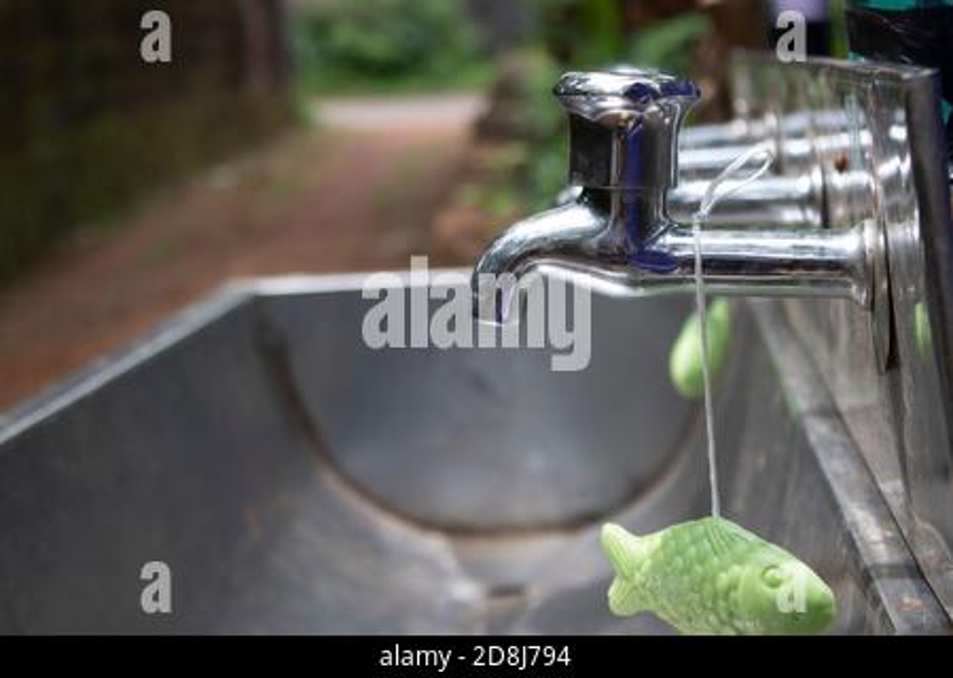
Input: Please tell me how long the hanging string at [702, 308] is. No need to be exact. Answer in a sentence.
Output: In the real world, the longest dimension of the hanging string at [702, 308] is about 12 centimeters.
Input: 9 centimeters of clearance, enough for the tap handle at [625, 126]? Answer yes or no.
Output: Yes
Input: How long is the green fish-shaped soap at [716, 581] physically? No need to be exact. Answer in a sentence.
Output: The estimate for the length of the green fish-shaped soap at [716, 581] is 7 centimeters.
Input: i need the depth for the green fish-shaped soap at [716, 581]
No need to be exact. Answer in a sentence.
Output: The green fish-shaped soap at [716, 581] lies at roughly 67 centimeters from the camera.
